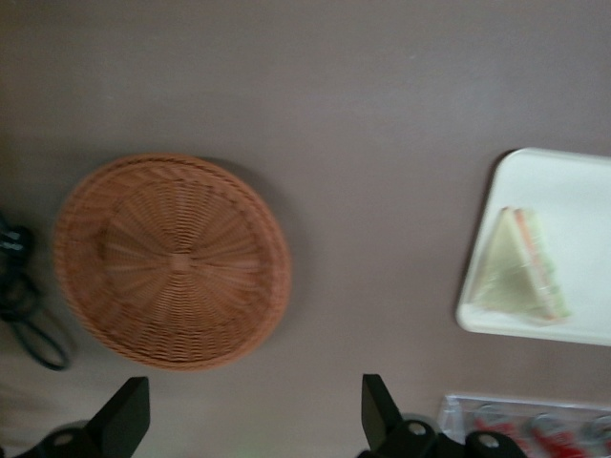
Tell me if the spot at pixel x=178, y=294 is beyond 30 inches from the camera.

no

Which of these is closer to the viewer: the spot at pixel x=16, y=158 or the spot at pixel x=79, y=338?

the spot at pixel x=16, y=158

Camera-to-spot at pixel x=190, y=257 range? Give it in inches.

19.6 inches

Tell me the distance from the viewpoint to the spot at pixel x=592, y=257. Give it in inches.

20.4 inches

